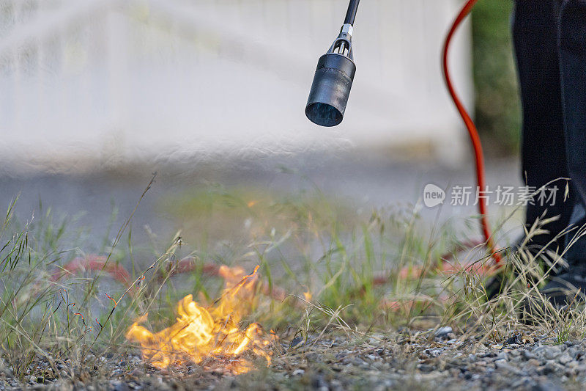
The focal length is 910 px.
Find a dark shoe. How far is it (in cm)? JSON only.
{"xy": [509, 273], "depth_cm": 141.0}
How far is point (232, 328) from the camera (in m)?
1.237
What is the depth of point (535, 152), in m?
1.403
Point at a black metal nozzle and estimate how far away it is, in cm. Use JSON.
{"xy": [332, 82], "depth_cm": 118.9}
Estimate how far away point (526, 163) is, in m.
1.423
